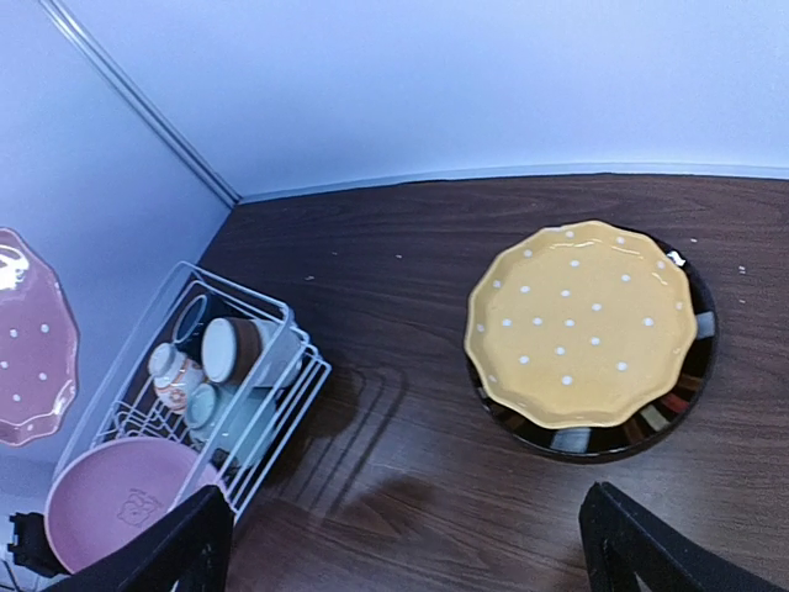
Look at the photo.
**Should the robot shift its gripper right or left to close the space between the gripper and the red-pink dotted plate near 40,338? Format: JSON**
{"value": "left"}

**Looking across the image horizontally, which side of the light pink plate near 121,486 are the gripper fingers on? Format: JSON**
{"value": "right"}

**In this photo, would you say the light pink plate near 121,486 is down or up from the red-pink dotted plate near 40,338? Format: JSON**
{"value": "down"}

